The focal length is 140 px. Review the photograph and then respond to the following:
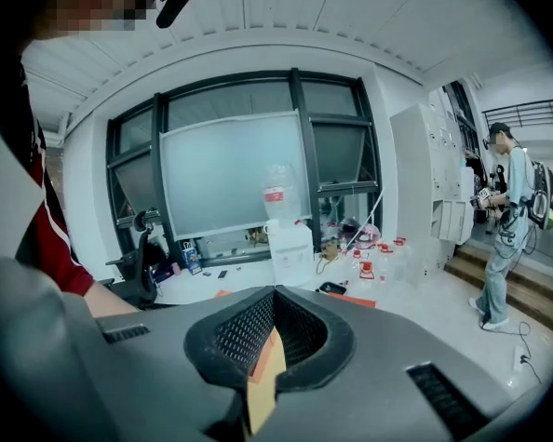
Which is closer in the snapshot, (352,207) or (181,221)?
(181,221)

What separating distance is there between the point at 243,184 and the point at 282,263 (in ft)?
2.95

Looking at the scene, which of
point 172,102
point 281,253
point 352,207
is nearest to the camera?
point 281,253

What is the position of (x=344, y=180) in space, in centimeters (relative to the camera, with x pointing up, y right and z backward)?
(53.3, 91.5, -172.6)

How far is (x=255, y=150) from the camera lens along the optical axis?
53.25 inches

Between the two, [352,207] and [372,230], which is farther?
[352,207]

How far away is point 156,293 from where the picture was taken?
1.08 meters

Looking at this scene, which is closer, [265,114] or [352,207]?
[265,114]

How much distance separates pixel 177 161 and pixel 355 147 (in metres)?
2.11

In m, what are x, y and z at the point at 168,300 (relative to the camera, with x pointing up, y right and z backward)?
(-0.731, -0.993, -1.018)

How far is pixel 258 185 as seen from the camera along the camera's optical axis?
1438mm

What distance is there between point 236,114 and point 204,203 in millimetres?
1054

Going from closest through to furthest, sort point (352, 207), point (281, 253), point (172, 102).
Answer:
point (281, 253)
point (172, 102)
point (352, 207)

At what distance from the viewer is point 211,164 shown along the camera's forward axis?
1331 mm

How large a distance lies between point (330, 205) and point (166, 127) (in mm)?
2353

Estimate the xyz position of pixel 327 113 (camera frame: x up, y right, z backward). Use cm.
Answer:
(116.9, 55.1, -125.5)

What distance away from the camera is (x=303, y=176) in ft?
4.79

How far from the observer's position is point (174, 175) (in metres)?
1.31

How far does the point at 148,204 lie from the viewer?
1.44 m

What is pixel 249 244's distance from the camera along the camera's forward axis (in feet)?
5.52

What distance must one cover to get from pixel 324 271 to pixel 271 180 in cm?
93.6

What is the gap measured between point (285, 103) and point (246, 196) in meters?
1.20

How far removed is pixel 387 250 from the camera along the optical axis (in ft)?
3.59
